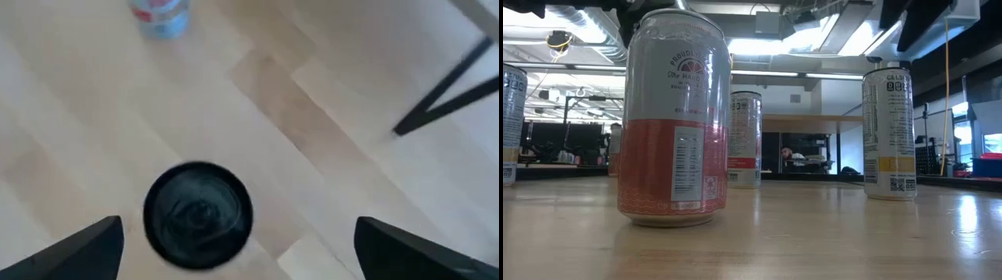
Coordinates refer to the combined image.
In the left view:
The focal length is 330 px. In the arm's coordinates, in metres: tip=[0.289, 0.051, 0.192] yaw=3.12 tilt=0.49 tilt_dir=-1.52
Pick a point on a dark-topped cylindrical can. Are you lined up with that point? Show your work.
Dark-topped cylindrical can: pixel (199, 213)
Spot straight below the gripper: (232, 226)
Gap right in the picture ≈ -0.032 m
Gap up in the picture ≈ 0.012 m
Picture right, in the arm's axes = (cos(yaw), sin(yaw)) = (cos(3.12), sin(3.12)) = (-1.000, 0.022)
Picture up, in the arm's axes = (-sin(yaw), cos(yaw)) = (-0.022, -1.000)
Move = gap right × picture right + gap up × picture up = -0.032 × (-1.000, 0.022) + 0.012 × (-0.022, -1.000) = (0.032, -0.013) m
Goal = tip + move = (0.289, 0.051) + (0.032, -0.013) = (0.321, 0.038) m
Length of the move = √(0.032² + (-0.013)²) = 0.035 m
Lined up (within 0.02 m)? 0.035 ≥ 0.02, so no
